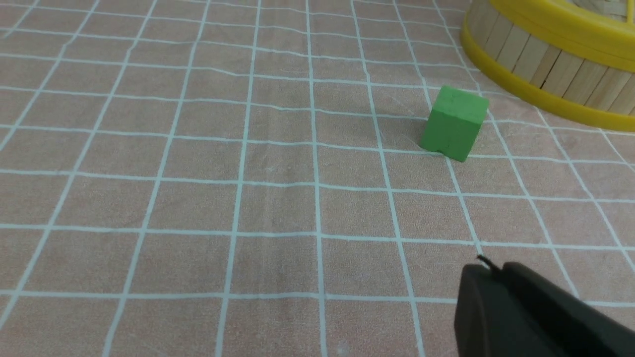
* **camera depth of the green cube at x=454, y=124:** 0.306 metres
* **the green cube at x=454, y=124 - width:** 0.035 metres
